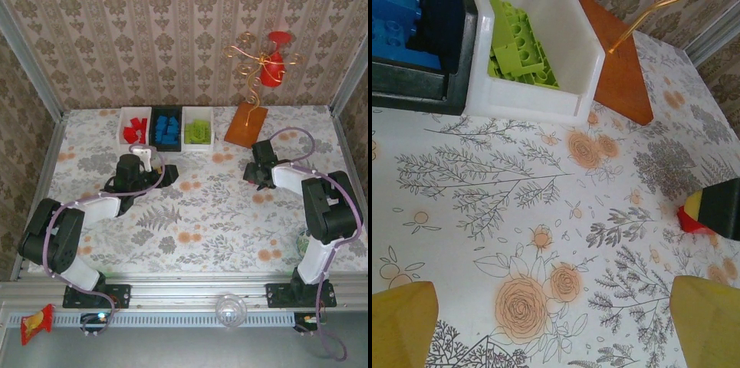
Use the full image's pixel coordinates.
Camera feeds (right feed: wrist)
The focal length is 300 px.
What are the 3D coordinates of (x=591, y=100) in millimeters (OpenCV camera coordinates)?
(32, -77, 278)

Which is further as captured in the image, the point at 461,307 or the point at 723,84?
the point at 723,84

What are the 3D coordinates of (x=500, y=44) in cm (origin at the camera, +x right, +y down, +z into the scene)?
(-4.5, -11.3, 23.9)

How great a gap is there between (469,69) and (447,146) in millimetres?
59

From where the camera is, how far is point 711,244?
1.233ft

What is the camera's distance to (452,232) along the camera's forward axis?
0.195 metres

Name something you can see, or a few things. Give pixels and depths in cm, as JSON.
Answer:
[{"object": "white bin", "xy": [531, 103], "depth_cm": 24.2}, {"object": "black bin", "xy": [385, 87], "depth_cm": 17.5}]

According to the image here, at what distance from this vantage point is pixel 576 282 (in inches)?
9.22

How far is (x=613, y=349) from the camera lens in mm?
226

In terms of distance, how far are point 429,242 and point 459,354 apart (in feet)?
0.220

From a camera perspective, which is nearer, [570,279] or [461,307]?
[461,307]

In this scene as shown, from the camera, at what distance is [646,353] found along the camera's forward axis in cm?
24.2

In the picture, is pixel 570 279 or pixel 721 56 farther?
pixel 721 56

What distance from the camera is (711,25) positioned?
2.192 ft

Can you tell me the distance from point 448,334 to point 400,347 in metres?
0.107

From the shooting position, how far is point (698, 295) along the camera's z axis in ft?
0.255

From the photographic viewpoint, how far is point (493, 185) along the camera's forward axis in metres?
0.230

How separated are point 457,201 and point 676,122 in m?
0.397
